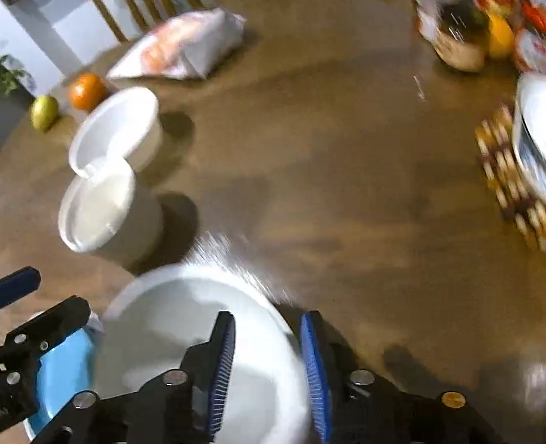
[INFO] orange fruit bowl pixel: Not in the image.
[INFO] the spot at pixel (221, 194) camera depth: 26 cm.
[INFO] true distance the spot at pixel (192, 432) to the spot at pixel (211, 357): 3 cm.
